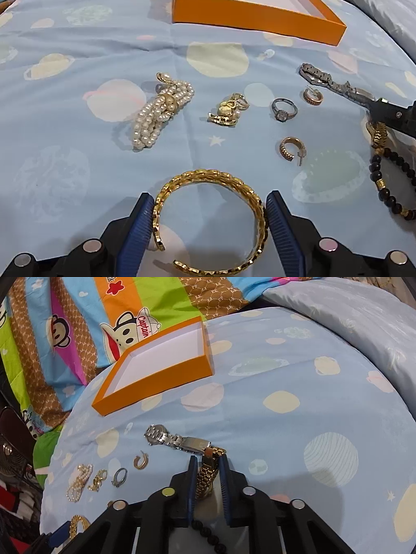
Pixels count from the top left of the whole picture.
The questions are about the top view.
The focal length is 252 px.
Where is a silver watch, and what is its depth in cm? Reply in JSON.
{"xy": [331, 82], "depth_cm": 22.0}
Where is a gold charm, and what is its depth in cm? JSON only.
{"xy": [226, 111], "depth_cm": 17.4}
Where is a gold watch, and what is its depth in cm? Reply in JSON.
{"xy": [379, 135], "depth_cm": 18.6}
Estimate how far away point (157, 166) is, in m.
0.143
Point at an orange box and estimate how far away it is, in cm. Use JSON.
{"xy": [248, 12], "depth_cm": 24.4}
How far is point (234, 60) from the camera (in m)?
0.214
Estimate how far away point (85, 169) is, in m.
0.133
